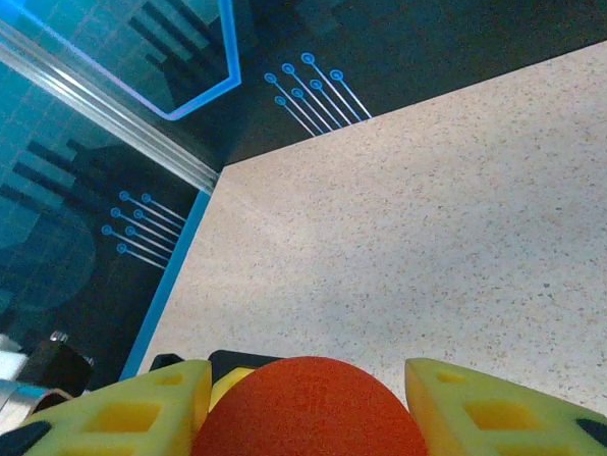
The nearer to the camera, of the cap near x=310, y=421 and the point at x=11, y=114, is the cap near x=310, y=421.
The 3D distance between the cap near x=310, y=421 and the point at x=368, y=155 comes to 485 mm.
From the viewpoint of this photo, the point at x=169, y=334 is 660 mm away.
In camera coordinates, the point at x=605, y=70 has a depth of 369 mm.
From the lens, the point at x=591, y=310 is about 287 mm away.
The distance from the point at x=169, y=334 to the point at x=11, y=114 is 437 mm.
